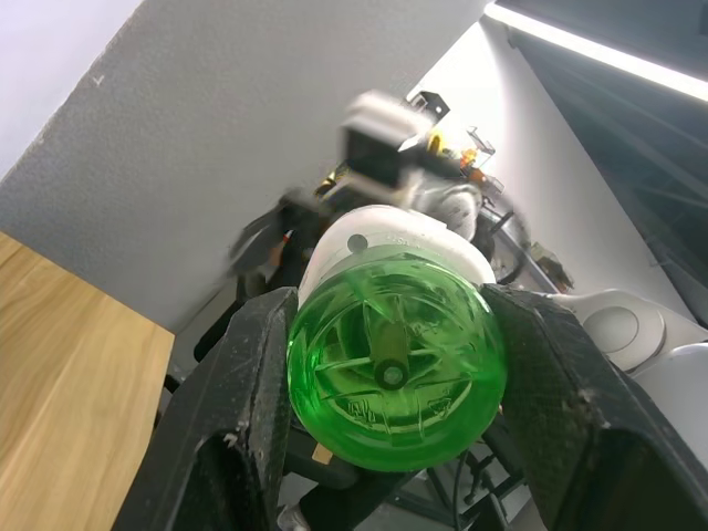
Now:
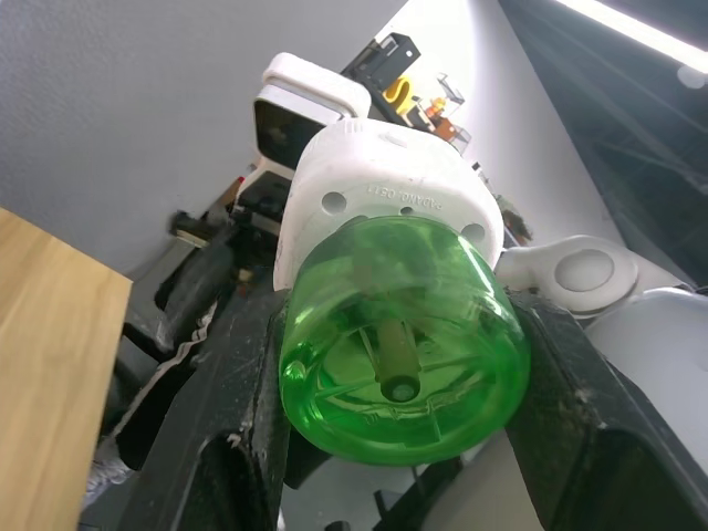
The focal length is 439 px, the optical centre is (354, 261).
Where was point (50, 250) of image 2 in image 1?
[102, 307]
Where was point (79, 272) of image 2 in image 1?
[127, 327]
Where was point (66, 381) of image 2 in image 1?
[112, 433]
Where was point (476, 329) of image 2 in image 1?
moved
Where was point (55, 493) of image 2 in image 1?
out of view
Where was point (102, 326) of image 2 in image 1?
[146, 380]
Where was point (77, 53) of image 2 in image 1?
[135, 128]
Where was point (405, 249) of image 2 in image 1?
moved
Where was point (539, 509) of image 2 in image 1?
on the gripper
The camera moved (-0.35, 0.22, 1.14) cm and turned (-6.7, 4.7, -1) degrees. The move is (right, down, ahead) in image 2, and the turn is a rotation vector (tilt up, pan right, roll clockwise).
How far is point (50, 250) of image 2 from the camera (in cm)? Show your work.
Match in image 1: (102, 307)
Lens distortion: small
Corrected for the turn = (102, 307) rotated by (6.7, -4.7, 1) degrees = (53, 252)
Disparity in x = 53 - 50 = 3 px, too small to triangulate
Depth ~ 47.6 cm
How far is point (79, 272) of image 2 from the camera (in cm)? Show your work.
Match in image 1: (127, 327)
Lens distortion: small
Corrected for the turn = (127, 327) rotated by (6.7, -4.7, 1) degrees = (81, 273)
Disparity in x = 81 - 79 = 2 px, too small to triangulate
Depth ~ 48.8 cm
